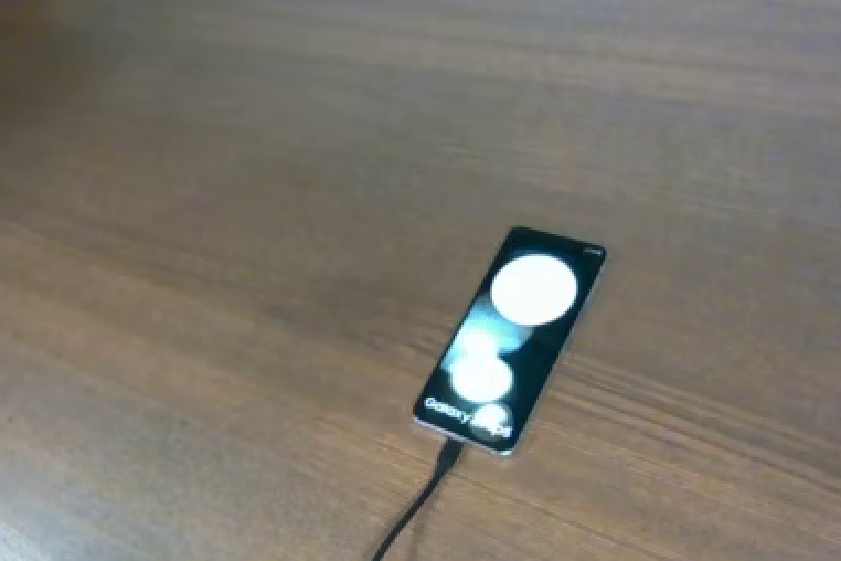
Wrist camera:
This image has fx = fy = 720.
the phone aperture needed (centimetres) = 6.9
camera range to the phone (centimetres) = 46.3
